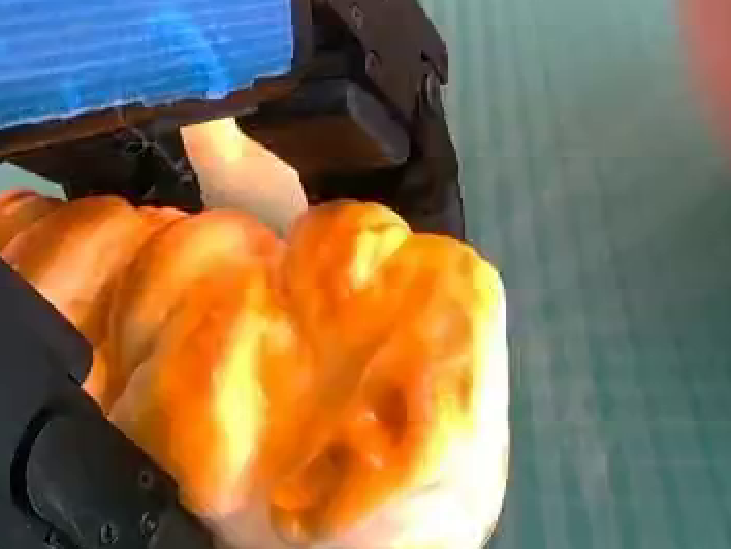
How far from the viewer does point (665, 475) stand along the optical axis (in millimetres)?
185

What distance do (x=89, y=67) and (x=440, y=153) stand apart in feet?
0.249

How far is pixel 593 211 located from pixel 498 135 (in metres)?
0.048

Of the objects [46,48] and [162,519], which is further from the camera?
[162,519]

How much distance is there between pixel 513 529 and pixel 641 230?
0.341 feet

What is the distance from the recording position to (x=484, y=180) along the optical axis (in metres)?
0.262

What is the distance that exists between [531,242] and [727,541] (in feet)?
0.313

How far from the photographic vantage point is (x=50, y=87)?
0.064 m

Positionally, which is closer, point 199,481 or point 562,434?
point 199,481

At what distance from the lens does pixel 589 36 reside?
321mm

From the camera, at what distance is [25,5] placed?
0.061 m

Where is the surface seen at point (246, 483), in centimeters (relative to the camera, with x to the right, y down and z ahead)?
(-1.5, 2.7, 10.4)

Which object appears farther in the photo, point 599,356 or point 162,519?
point 599,356

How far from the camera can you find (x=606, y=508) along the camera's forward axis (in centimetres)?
18.0

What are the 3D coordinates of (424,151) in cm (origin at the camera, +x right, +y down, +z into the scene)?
(0.9, -2.0, 13.0)

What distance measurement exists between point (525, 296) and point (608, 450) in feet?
0.165

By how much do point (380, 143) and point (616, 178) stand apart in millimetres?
157

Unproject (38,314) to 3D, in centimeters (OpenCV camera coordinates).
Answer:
(-3.5, 0.4, 8.5)

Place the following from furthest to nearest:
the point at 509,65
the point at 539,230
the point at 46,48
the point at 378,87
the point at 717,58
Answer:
the point at 509,65, the point at 539,230, the point at 717,58, the point at 378,87, the point at 46,48

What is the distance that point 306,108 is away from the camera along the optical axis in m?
0.113

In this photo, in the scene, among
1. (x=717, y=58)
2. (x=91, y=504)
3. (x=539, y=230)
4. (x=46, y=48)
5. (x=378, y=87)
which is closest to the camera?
(x=46, y=48)

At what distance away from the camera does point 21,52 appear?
6.1cm

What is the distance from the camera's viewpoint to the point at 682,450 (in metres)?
0.189
